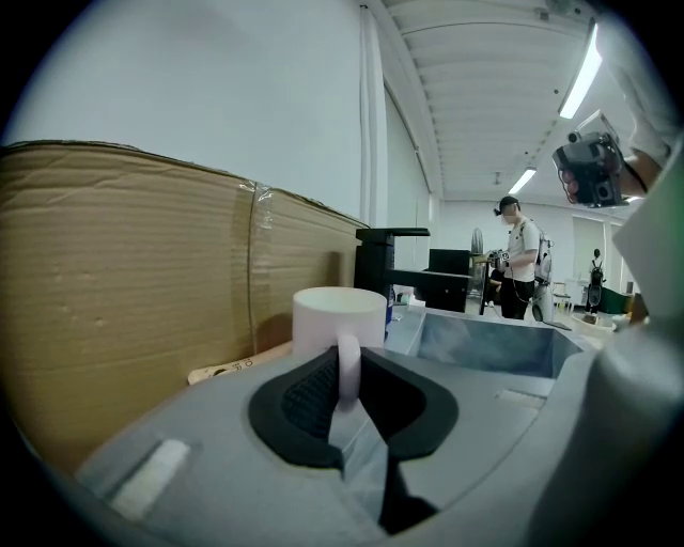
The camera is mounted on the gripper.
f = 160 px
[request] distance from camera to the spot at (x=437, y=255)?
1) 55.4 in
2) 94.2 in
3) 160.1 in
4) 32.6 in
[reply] 1) 55.4 in
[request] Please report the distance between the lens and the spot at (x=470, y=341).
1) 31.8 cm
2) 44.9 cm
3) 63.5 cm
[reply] 1) 31.8 cm
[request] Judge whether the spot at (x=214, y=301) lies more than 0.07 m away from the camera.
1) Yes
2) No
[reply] 1) Yes
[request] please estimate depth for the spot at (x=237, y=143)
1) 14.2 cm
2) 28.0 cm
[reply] 1) 14.2 cm
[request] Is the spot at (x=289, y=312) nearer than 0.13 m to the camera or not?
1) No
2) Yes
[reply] 1) No
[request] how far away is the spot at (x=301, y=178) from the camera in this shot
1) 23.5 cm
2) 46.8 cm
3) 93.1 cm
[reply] 1) 23.5 cm
